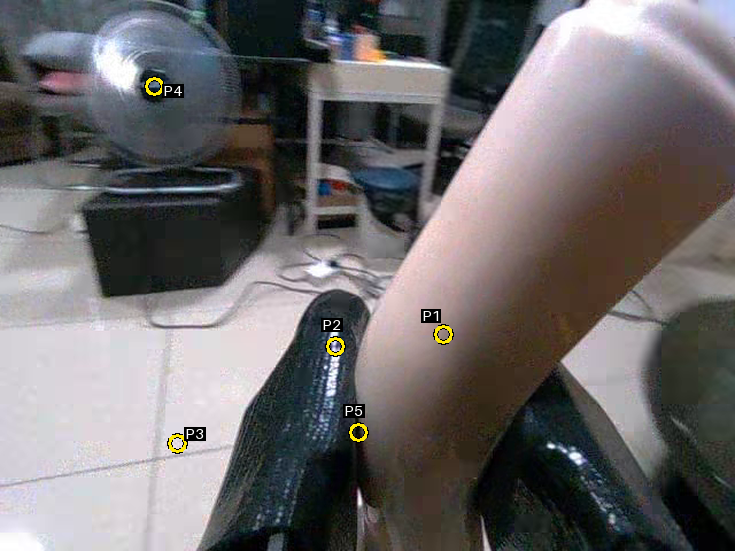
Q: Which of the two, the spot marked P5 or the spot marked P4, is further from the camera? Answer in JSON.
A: {"estimate": "spot marked P4"}
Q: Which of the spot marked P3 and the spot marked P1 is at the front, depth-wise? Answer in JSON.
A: {"estimate": "spot marked P1"}
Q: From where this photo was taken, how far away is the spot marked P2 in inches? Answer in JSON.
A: {"estimate_in": 2.6}
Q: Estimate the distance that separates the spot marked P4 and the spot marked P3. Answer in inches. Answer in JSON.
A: {"estimate_in": 33.8}
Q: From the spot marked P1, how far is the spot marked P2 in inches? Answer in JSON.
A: {"estimate_in": 0.7}
